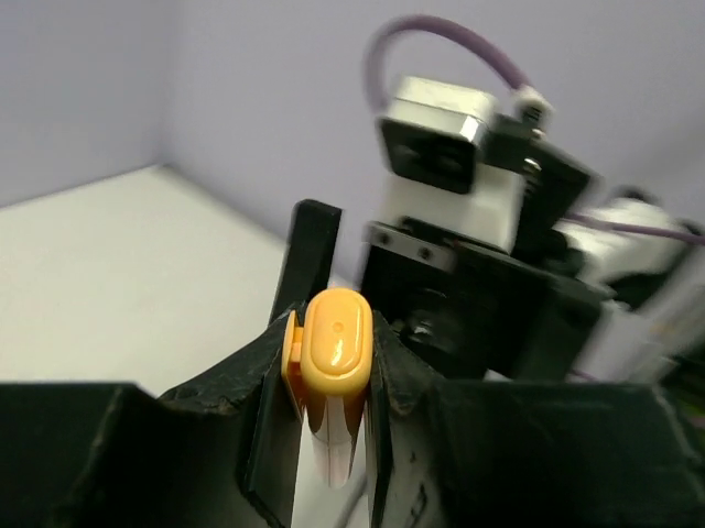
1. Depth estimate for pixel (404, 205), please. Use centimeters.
around 19.7 centimeters
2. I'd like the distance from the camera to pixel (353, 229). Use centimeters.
around 83.2 centimeters
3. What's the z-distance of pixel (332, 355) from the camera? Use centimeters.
around 9.3 centimeters
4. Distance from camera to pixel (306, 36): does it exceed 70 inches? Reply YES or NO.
NO
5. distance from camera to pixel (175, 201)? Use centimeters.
around 84.3 centimeters
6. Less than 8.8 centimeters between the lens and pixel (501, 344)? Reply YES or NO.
NO
